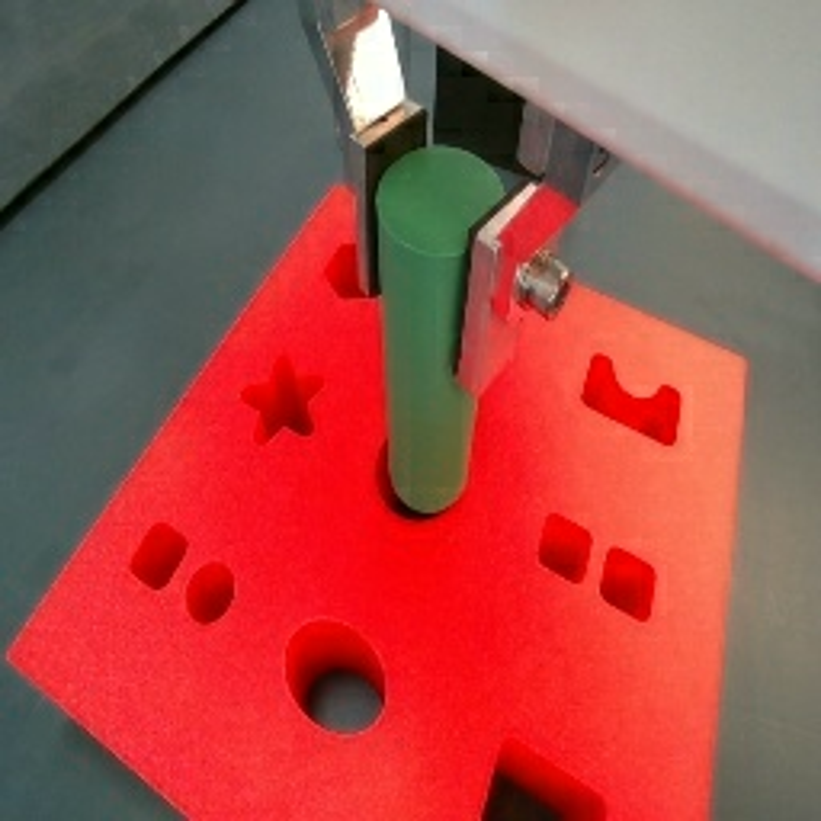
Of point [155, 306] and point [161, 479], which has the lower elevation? point [155, 306]
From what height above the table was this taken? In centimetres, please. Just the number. 22.8
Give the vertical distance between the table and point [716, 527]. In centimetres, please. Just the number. 4.7
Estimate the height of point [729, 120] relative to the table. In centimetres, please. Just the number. 19.3
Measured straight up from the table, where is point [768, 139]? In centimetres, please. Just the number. 19.3
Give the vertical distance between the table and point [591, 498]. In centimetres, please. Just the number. 4.8
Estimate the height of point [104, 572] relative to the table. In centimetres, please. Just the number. 4.8
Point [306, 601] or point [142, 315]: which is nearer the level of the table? point [142, 315]
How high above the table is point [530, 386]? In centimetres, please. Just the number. 4.8
